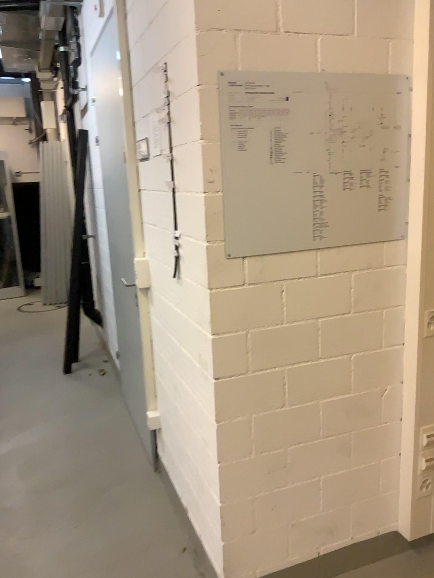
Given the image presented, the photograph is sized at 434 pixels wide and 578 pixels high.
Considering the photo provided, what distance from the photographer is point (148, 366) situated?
8.14 ft

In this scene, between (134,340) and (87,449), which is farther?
(87,449)

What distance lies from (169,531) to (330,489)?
0.81m

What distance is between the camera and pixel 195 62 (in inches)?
55.7

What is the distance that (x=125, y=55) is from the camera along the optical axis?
2.07 meters

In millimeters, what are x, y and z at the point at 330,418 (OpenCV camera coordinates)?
(403, 463, 1806)

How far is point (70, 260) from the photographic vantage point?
4097mm

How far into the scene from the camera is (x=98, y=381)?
158 inches

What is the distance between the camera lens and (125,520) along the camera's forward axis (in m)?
2.34

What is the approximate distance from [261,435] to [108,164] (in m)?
1.87

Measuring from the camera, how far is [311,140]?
1558 mm

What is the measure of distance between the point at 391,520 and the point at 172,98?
1774mm

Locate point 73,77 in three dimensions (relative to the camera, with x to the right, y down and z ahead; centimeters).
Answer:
(-110, -162, 379)

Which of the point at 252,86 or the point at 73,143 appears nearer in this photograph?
the point at 252,86

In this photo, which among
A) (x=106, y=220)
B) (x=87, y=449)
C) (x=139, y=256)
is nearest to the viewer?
(x=139, y=256)

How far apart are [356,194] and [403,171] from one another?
0.21 m

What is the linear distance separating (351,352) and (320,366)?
13 cm

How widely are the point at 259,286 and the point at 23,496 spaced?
179cm

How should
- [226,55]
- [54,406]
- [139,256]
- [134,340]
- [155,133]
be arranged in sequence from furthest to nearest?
[54,406], [134,340], [139,256], [155,133], [226,55]

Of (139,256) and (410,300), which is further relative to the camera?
(139,256)

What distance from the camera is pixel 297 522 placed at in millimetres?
1834

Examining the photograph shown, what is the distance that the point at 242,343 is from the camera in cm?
161

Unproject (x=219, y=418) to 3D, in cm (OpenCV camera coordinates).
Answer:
(1, 42, 163)
